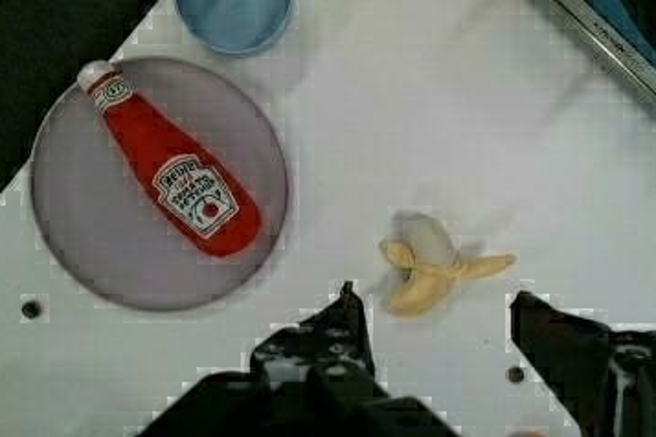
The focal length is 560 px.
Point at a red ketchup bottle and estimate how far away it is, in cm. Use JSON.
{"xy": [168, 171], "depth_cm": 51.2}
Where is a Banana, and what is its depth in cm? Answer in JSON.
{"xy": [432, 267], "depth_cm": 56.1}
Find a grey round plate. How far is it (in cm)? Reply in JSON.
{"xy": [87, 248], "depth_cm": 56.8}
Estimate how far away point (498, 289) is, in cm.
57.9
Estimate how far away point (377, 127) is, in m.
0.582
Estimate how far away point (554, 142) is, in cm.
58.0
